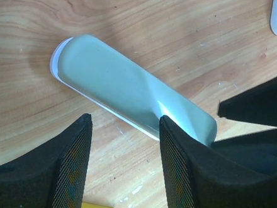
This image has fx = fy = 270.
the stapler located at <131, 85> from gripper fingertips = 19 mm
